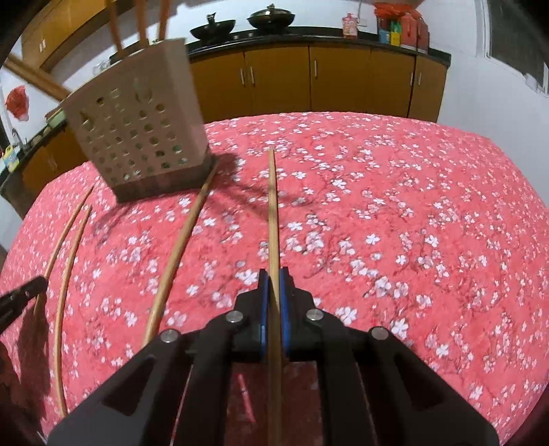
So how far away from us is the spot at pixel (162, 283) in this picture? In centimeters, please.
Its depth is about 12.8 cm.
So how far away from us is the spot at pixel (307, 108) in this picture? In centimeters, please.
Its depth is about 120.2 cm.
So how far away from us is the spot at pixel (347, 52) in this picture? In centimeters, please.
Its depth is about 89.8 cm.
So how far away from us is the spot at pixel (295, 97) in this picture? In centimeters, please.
Its depth is about 113.6 cm.
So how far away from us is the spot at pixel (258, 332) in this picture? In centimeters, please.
Its depth is about 7.3 cm.
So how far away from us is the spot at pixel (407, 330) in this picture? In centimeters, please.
Its depth is about 9.6 cm.
